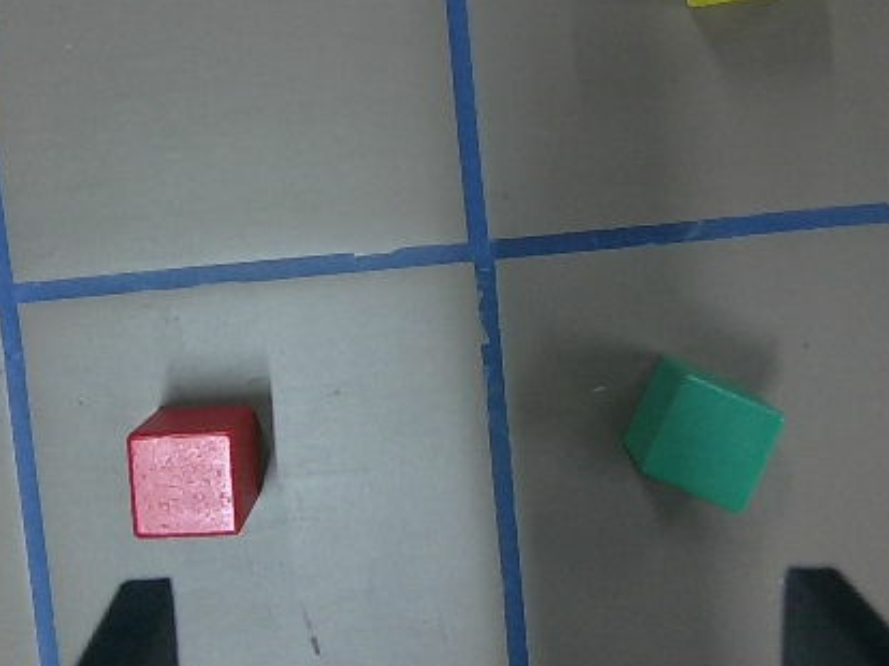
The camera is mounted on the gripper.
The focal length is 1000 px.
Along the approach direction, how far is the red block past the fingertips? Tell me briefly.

28.4 centimetres ahead.

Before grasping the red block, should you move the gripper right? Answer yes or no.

no

